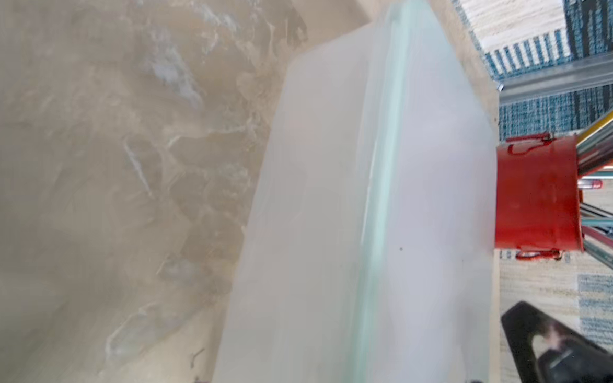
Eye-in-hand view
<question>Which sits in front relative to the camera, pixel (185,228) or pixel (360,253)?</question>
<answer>pixel (360,253)</answer>
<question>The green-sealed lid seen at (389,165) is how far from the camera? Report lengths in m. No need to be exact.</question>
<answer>0.11 meters</answer>
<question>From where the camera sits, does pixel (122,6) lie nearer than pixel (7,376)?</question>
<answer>no</answer>
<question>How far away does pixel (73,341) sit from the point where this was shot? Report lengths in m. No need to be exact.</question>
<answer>0.11 meters</answer>
